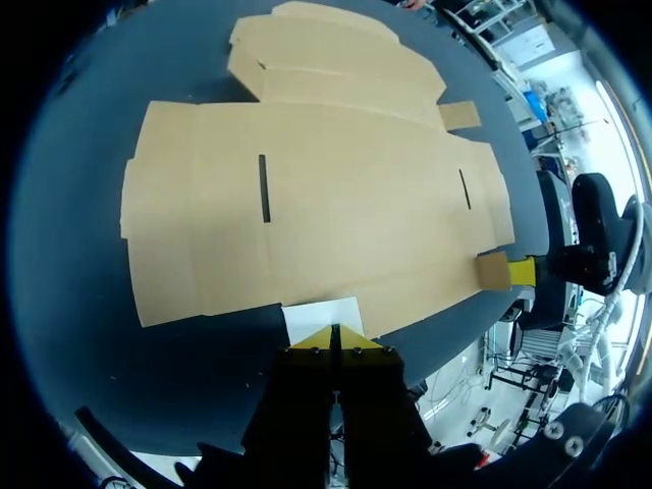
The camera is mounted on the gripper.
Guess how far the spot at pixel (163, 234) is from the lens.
96 millimeters.

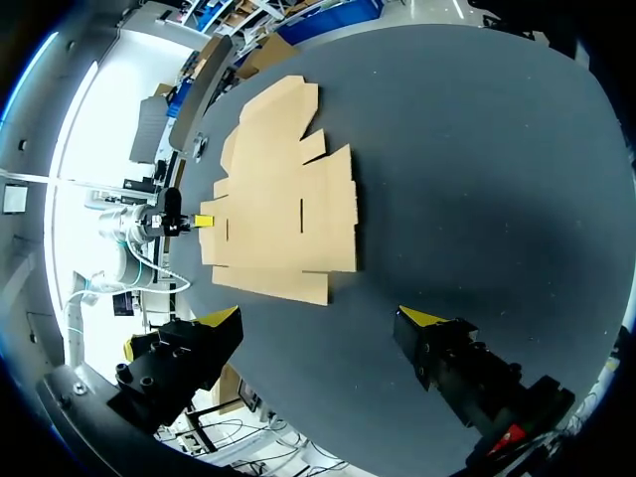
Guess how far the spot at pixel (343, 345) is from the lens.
215 millimeters.

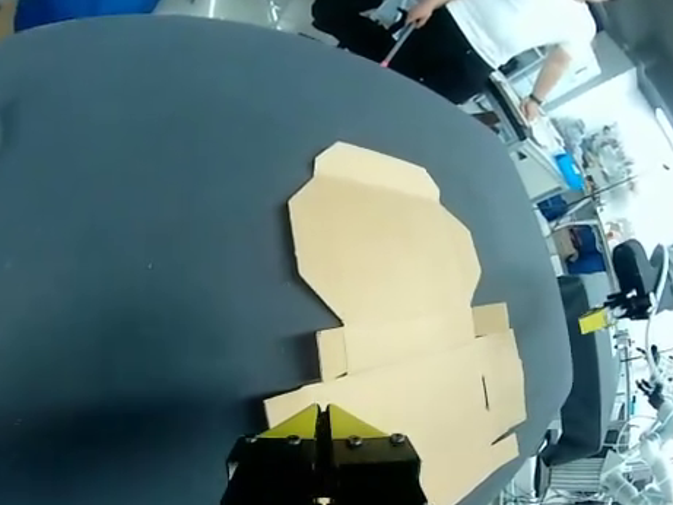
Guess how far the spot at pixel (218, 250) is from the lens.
211 millimeters.

